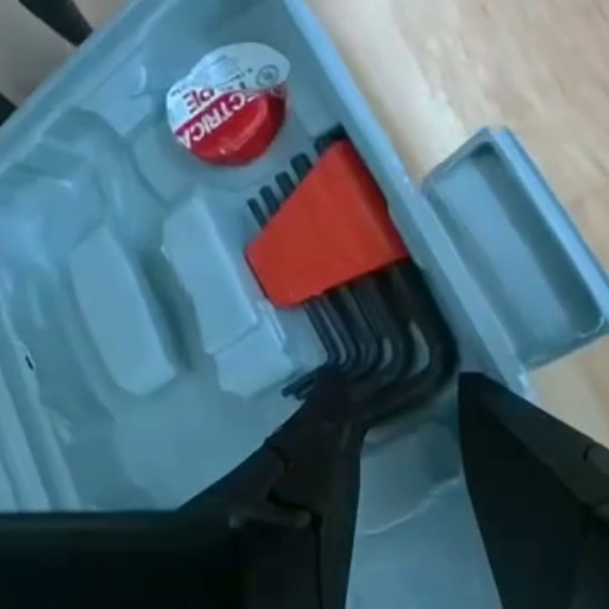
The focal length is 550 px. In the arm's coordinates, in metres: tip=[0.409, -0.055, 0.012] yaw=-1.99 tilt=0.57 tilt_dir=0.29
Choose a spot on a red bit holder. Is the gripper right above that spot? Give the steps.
Red bit holder: at (327, 242)
Where the gripper would land: (428, 395)
Offset right in the image: about -0.021 m
Offset up in the image: about 0.033 m
Image right, in the arm's axes = (cos(yaw), sin(yaw)) = (cos(-1.99), sin(-1.99)) = (-0.407, -0.913)
Image up, in the arm's axes = (-sin(yaw), cos(yaw)) = (0.913, -0.407)
Move = offset right * image right + offset up * image up = -0.021 * (-0.407, -0.913) + 0.033 * (0.913, -0.407) = (0.039, 0.006) m
New position = tip + move = (0.409, -0.055) + (0.039, 0.006) = (0.448, -0.049) m
Length of the move = sqrt(0.039^2 + 0.006^2) = 0.039 m
Lined up (within 0.02 m)? 0.039 >= 0.02, so no
